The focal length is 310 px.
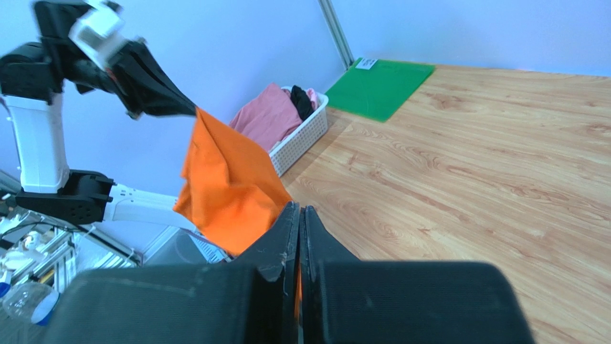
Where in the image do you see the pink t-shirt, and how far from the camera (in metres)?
(265, 114), 0.945 metres

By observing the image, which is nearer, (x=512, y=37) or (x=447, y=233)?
(x=447, y=233)

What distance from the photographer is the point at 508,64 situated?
77.8 cm

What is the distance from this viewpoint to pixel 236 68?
0.964m

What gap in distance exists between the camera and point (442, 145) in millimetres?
714

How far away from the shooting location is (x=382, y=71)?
3.372 feet

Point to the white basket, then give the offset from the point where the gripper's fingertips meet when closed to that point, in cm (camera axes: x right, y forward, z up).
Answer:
(304, 140), offset (1.0, 73.6, 10.6)

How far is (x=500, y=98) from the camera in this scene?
0.728 metres

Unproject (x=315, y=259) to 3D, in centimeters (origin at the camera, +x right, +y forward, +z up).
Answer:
(0.4, 7.9, -2.3)

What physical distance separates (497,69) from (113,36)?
85.8cm

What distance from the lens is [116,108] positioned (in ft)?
2.602

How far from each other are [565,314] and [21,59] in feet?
2.733

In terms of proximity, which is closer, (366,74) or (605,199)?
(605,199)

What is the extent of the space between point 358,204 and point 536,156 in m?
0.362

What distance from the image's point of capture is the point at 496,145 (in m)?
0.647

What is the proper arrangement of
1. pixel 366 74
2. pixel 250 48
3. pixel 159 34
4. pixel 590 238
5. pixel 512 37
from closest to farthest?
pixel 590 238
pixel 512 37
pixel 159 34
pixel 250 48
pixel 366 74

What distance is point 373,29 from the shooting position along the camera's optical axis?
1017 mm

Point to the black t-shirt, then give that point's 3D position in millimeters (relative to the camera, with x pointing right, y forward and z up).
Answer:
[302, 102], at (4, 896, 198)

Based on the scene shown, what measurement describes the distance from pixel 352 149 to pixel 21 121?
0.681 m

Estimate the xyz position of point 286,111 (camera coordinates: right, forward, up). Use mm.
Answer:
(-44, 889, 173)
